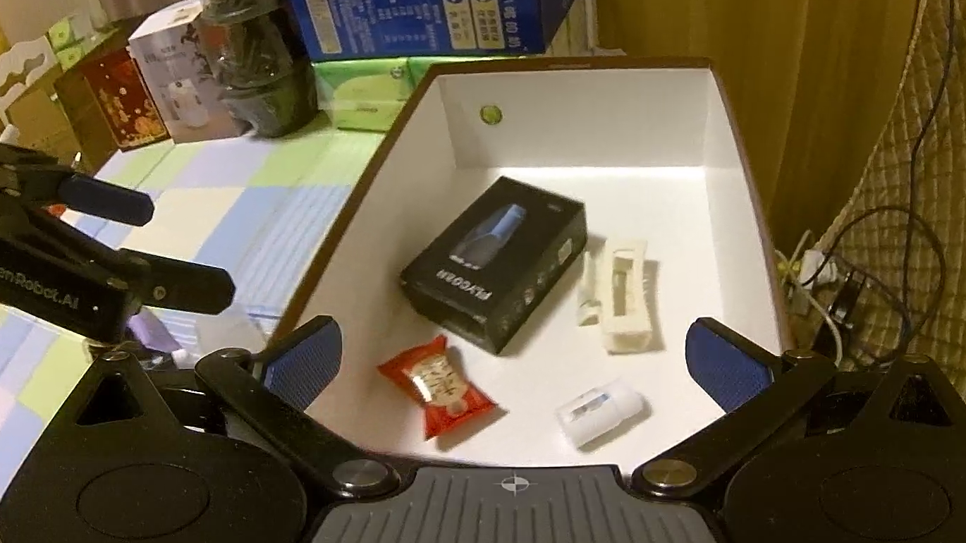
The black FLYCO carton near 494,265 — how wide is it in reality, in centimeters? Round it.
9 centimeters.
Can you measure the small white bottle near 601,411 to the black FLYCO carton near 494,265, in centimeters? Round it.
13 centimeters.
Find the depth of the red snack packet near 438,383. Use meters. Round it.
0.32 meters.
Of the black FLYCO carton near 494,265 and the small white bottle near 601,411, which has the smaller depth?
The small white bottle.
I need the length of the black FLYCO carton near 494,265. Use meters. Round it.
0.13 meters.
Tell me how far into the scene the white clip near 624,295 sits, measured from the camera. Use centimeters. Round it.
35 centimeters.
